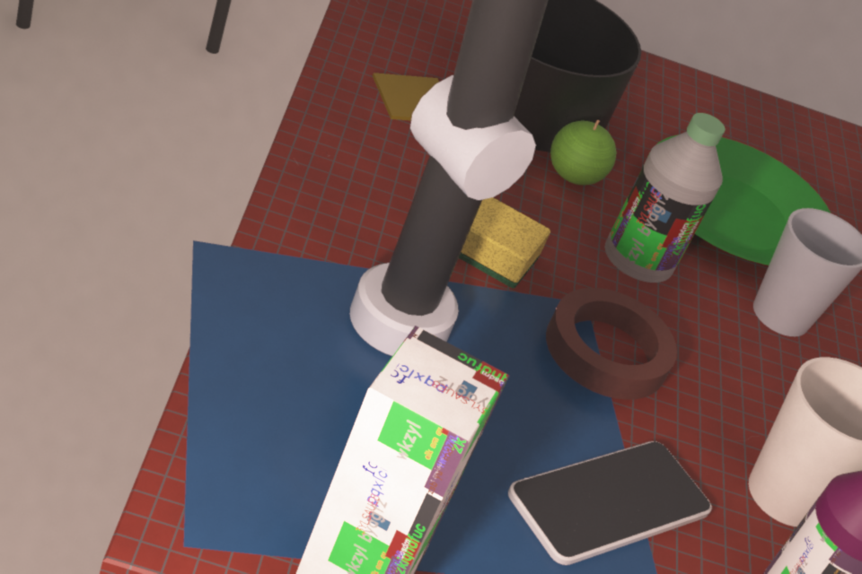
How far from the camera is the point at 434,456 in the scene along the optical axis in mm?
843

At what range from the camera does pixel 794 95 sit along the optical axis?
11.163ft

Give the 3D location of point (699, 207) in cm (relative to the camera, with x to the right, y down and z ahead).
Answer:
(23.7, -7.0, 127.9)

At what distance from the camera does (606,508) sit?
108.9 centimetres

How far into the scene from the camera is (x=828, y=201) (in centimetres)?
153.2

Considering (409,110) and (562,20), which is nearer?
(409,110)

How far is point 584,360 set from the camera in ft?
3.884

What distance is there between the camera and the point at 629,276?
1328 millimetres

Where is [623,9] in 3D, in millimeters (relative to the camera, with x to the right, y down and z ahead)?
(468, -676, 3533)

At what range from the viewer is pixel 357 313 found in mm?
1153

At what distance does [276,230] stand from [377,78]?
27.7 centimetres

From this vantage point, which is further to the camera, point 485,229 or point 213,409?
point 485,229

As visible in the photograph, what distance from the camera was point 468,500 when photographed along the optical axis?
1.065 metres

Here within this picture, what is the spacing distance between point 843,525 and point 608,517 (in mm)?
175

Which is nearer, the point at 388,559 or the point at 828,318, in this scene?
the point at 388,559

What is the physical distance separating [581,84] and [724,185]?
0.205 meters

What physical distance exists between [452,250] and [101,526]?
1122 millimetres
